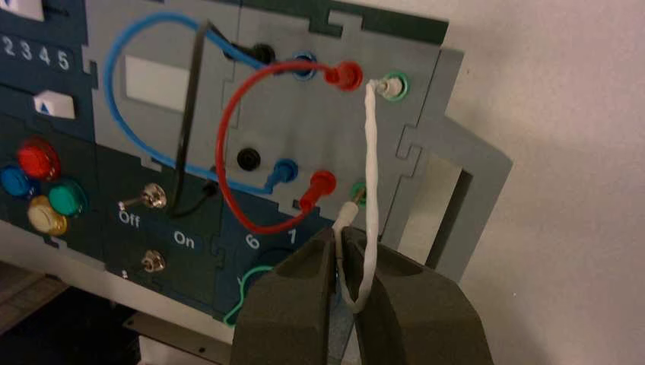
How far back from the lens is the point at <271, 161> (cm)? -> 18.5 cm
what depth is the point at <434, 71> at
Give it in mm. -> 147 mm
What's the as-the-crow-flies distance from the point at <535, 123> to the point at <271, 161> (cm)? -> 17.9 cm
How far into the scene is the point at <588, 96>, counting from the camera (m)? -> 0.204 m
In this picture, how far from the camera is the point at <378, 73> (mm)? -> 153 mm
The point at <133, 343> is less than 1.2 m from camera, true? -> yes
